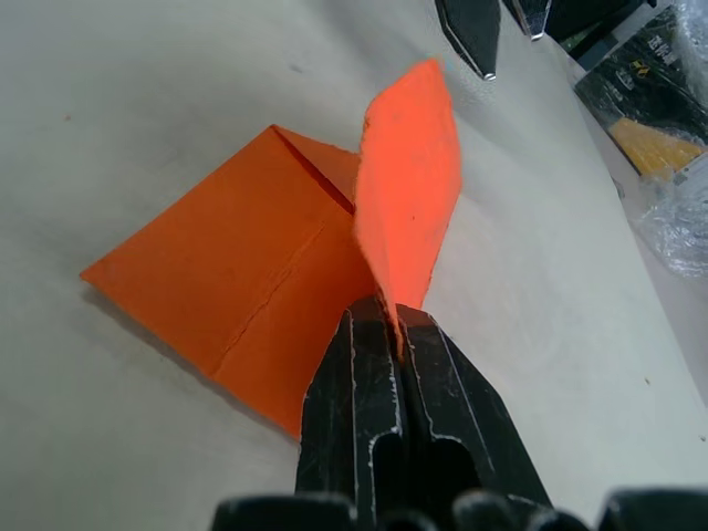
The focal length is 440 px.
When pixel (533, 382) and pixel (99, 417) are compared by camera distance, the farther is pixel (533, 382).
The real-world distance between pixel (334, 382) and pixel (145, 64) is approximately 116 millimetres.
The distance from the camera to pixel (145, 64) is 129 millimetres.
Pixel (645, 68) lies at roughly 442 millimetres from the camera.
A string stretched from pixel (99, 417) to pixel (27, 143) would measure 64 millimetres.
